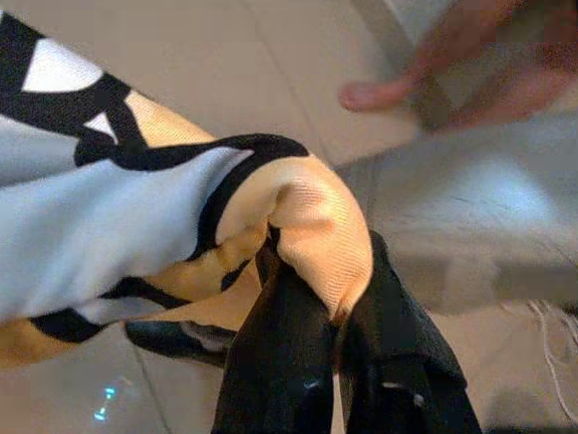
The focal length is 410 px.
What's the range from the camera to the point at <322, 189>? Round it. 7 cm
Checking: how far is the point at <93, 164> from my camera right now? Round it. 6 cm
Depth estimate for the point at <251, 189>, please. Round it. 6 cm
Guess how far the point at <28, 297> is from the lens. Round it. 6 cm
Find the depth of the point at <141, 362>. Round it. 61 cm
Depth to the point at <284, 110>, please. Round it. 89 cm
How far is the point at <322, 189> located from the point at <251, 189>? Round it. 1 cm
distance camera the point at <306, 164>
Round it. 7 cm
